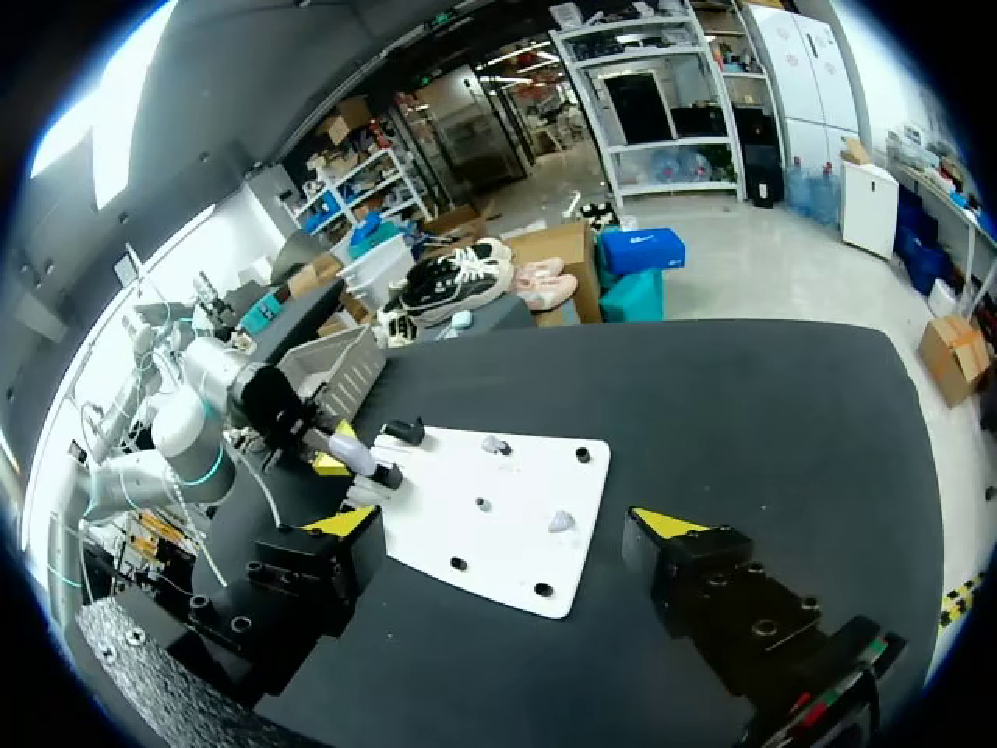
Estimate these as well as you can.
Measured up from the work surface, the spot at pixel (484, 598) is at 0 mm.
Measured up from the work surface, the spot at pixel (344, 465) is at 76 mm.
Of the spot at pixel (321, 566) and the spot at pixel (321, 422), the spot at pixel (321, 422) is lower.
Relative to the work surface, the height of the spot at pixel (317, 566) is 215 mm.
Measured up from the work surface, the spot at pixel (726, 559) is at 181 mm.
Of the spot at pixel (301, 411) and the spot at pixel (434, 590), the spot at pixel (434, 590) is lower.
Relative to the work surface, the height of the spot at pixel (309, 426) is 100 mm.
